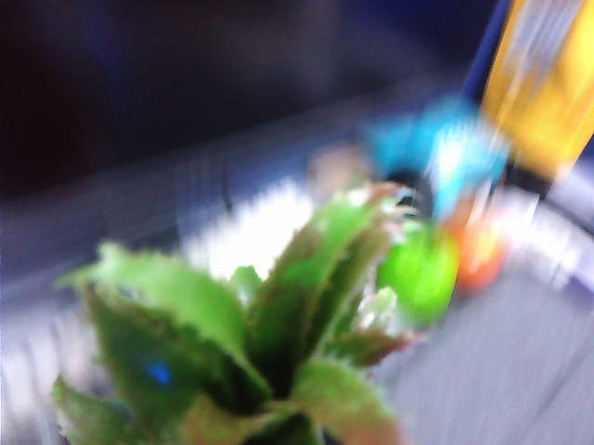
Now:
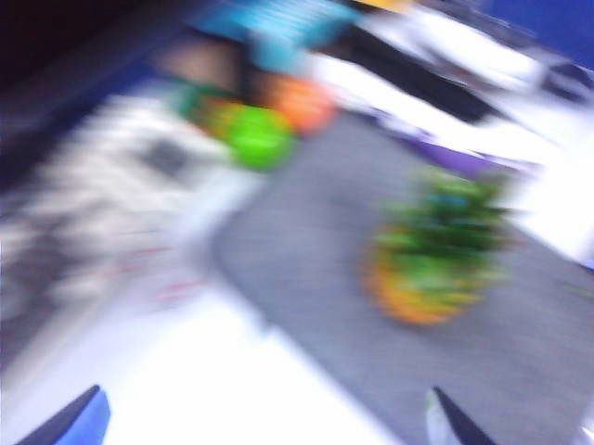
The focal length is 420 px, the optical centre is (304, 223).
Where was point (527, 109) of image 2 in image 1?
out of view
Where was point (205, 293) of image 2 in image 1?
out of view
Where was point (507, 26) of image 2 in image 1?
out of view
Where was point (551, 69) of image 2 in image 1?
out of view
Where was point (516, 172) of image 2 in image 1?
out of view
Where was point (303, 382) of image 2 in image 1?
out of view
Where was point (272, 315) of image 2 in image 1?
out of view
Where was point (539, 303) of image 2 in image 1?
out of view
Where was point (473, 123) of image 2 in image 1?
out of view
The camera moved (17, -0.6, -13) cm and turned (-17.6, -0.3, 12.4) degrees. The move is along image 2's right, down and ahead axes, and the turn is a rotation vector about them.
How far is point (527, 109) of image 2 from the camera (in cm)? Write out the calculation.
Match in image 1: out of view, so can't triangulate
Estimated depth ≈ 58.3 cm
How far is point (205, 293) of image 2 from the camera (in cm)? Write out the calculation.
Match in image 1: out of view, so can't triangulate
Estimated depth ≈ 47.4 cm
